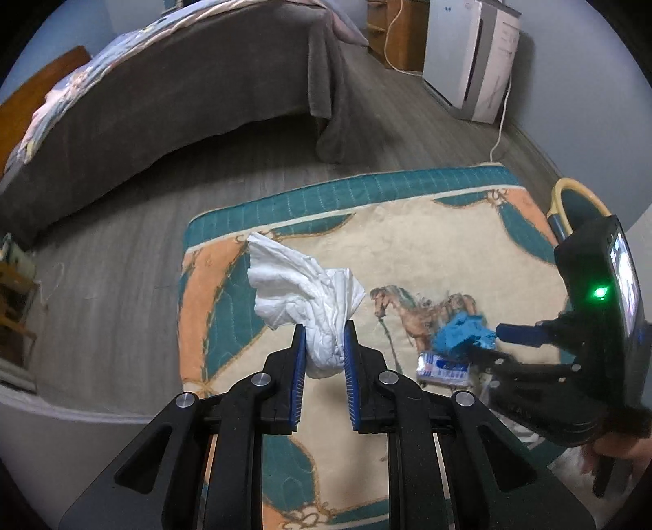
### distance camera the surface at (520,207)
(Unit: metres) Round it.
0.28 metres

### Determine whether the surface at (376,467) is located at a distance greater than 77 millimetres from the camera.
yes

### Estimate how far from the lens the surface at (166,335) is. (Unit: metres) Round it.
0.47 metres

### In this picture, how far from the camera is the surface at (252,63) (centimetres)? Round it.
43 centimetres

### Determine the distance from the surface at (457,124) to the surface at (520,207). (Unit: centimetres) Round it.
74 centimetres

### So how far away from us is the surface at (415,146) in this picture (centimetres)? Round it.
70 centimetres

